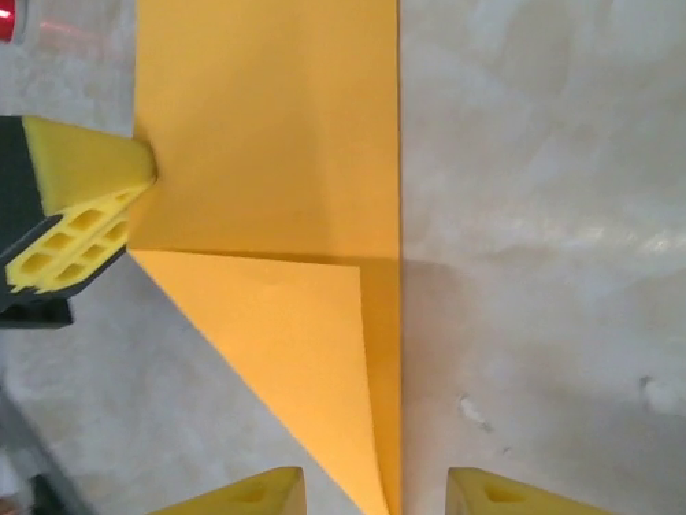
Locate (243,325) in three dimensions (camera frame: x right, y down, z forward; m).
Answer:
(-0.033, 0.022, 0.178)

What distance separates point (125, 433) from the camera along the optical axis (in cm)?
35.1

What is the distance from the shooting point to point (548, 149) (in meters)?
0.13

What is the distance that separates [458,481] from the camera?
0.08 m

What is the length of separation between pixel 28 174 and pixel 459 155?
0.439 ft

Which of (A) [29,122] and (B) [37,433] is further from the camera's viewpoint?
(B) [37,433]

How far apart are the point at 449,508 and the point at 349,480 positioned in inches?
3.50

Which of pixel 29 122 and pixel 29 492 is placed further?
pixel 29 492

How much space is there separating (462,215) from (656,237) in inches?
2.03

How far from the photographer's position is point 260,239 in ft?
0.59

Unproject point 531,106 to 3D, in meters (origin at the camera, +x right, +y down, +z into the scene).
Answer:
(0.047, -0.038, 0.134)

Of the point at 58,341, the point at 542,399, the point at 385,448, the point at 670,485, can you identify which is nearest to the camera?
the point at 670,485

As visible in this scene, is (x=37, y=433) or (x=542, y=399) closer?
(x=542, y=399)

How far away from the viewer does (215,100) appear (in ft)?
0.63

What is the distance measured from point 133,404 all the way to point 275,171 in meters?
0.23

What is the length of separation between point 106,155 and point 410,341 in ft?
0.39

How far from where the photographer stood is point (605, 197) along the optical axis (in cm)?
12.0

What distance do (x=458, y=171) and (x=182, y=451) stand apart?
222mm

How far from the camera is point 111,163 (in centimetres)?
18.8

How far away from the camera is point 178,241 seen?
18.9 cm

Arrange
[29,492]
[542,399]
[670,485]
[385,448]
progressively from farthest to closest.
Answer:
[29,492] > [385,448] > [542,399] > [670,485]

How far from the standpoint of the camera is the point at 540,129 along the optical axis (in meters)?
0.13

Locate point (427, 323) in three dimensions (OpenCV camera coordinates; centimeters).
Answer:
(2.6, 2.0, 16.0)
